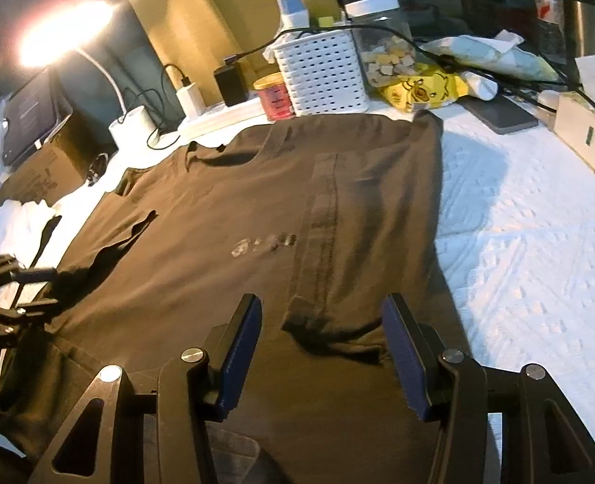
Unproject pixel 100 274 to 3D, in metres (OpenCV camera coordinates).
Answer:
(-0.229, 0.041, 0.281)

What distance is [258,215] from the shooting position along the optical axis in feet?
0.857

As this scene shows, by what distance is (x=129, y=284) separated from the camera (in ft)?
0.831

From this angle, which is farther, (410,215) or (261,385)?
(410,215)

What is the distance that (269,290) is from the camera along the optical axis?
203mm

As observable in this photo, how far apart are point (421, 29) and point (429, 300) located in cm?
59.4

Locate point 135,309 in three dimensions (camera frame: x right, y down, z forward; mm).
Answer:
(-145, 62, 228)

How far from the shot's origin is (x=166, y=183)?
36.4 centimetres

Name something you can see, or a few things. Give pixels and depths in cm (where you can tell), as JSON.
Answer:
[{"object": "lit lamp", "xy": [65, 32]}, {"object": "dark brown T-shirt", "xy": [254, 226], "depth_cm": 25.2}, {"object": "white basket", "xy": [325, 75], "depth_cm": 30.9}, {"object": "white-covered table", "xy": [538, 255], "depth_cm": 14.5}]

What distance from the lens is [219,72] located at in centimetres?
39.4

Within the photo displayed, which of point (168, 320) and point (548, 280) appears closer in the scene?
point (548, 280)

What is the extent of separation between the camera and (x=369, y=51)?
0.285 m

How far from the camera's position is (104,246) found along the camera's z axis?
0.313 metres

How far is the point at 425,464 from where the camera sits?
99 millimetres

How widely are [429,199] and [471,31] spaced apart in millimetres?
577

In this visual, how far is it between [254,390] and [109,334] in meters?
0.158

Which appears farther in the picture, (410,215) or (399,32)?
(399,32)

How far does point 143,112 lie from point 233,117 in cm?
22.5
